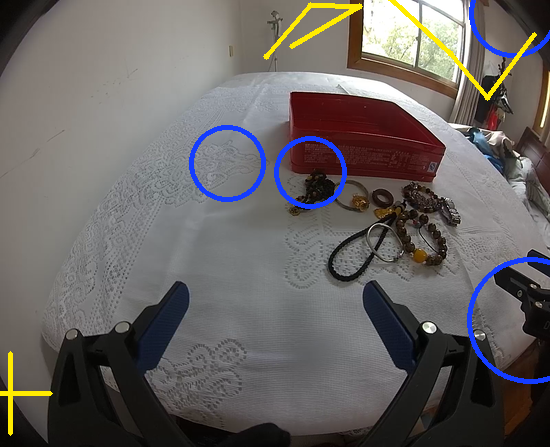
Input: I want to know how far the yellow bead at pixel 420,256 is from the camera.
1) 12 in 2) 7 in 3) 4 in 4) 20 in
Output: 2
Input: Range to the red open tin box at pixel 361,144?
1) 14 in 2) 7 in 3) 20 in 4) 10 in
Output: 4
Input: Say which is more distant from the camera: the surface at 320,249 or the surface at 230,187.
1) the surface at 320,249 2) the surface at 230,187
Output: 2
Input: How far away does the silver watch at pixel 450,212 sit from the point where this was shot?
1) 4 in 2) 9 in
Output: 2
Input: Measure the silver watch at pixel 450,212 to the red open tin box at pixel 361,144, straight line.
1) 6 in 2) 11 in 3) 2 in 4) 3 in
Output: 1
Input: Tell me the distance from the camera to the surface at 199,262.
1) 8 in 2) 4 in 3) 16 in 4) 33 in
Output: 1
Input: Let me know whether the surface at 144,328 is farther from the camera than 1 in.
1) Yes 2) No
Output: 1
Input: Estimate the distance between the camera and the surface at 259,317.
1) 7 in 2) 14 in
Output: 1
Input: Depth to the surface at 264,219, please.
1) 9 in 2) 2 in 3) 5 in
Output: 1
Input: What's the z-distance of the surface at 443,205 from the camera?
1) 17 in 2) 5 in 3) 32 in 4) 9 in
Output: 4
